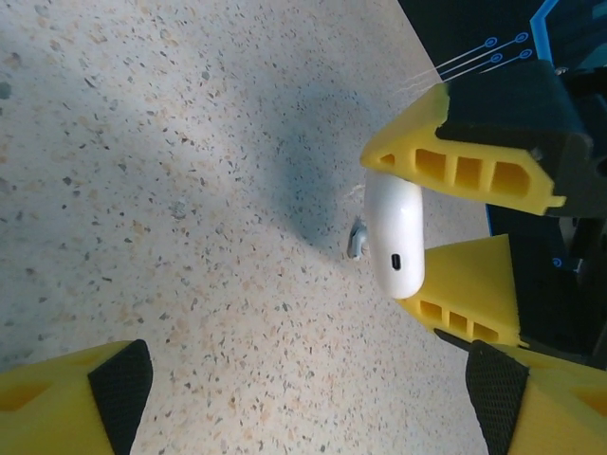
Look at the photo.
How far away does pixel 335,213 sit from the point where this was shot (cm)? Use a full sentence.
The distance between the camera and pixel 335,213 comes out to 24.4 cm.
Between pixel 335,213 and pixel 280,338, what's the distance (cm)? Use a full sentence.
Taking depth into account, pixel 335,213 and pixel 280,338 are 9.7 cm apart.
What's the distance to pixel 526,292 from the camera position (cm)? Use a full sentence.
From the viewpoint of this photo, pixel 526,292 is 14.7 cm away.
the depth at pixel 582,384 (cm)? Use a full sentence.
Along the camera's viewing axis, pixel 582,384 is 6.7 cm out.
